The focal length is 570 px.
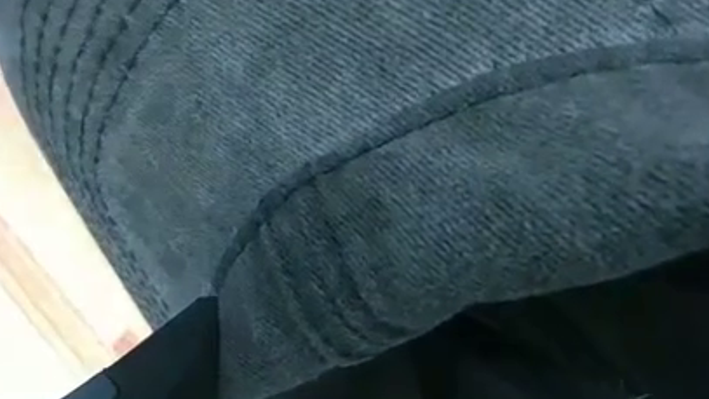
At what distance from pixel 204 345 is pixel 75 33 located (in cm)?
6.3

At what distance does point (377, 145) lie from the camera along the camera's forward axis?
0.075m

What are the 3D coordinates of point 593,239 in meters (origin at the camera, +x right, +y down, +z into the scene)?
(0.026, 0.004, 0.065)

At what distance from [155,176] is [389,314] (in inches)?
1.98

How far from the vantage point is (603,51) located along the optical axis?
6.8 centimetres

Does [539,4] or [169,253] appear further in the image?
[169,253]

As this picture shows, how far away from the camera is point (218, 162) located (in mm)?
89

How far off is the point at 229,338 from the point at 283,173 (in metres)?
0.030

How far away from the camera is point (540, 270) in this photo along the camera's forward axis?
0.068 meters

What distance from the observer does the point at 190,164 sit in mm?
93

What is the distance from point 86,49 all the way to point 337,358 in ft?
0.238

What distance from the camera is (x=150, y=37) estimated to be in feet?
0.308

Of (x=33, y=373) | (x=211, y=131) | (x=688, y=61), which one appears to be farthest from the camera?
(x=33, y=373)

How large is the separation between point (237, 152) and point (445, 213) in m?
0.034

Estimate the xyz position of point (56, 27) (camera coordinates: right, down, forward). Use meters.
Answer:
(-0.057, -0.033, 0.104)

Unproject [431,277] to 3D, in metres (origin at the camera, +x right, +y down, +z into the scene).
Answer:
(0.009, 0.010, 0.072)

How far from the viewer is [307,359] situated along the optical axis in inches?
3.22

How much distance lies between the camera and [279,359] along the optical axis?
0.084 m

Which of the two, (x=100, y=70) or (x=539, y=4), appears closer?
(x=539, y=4)

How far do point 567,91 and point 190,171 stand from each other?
0.188ft

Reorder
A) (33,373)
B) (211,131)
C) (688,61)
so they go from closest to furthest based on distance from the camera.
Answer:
(688,61) < (211,131) < (33,373)

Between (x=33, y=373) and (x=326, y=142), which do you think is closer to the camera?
(x=326, y=142)

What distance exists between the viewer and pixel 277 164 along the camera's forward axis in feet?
0.269
